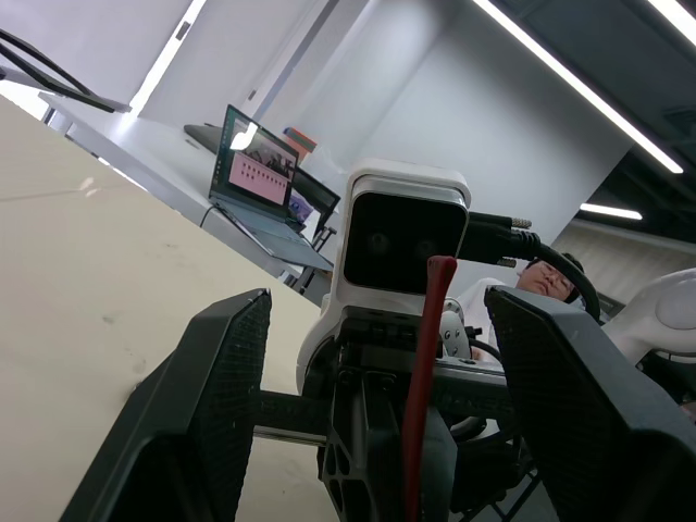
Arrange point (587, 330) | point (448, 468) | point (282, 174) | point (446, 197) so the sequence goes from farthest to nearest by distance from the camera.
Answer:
1. point (282, 174)
2. point (446, 197)
3. point (448, 468)
4. point (587, 330)

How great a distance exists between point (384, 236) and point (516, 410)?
81 mm

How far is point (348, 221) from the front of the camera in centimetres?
15.1

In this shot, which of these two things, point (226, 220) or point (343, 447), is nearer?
point (343, 447)

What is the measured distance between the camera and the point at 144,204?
605 mm

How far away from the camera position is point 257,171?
3.723 ft

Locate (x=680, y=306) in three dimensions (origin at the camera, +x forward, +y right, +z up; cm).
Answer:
(29.8, 23.6, -3.1)

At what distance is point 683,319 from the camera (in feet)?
0.971

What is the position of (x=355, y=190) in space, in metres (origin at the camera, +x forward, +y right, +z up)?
(0.148, 0.003, 0.025)

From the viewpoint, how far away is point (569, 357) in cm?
6.6

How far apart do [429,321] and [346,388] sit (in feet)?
0.158

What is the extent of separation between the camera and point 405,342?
14.3 cm

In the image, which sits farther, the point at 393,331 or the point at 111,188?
the point at 111,188

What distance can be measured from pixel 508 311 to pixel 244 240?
929 mm

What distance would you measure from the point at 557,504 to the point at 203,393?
0.058 m

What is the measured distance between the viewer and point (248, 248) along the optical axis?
0.979 m

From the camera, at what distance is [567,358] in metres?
0.066

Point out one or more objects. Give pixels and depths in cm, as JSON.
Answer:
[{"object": "strap", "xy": [426, 371], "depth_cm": 9.1}, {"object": "laptop", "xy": [262, 175], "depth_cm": 115.6}]
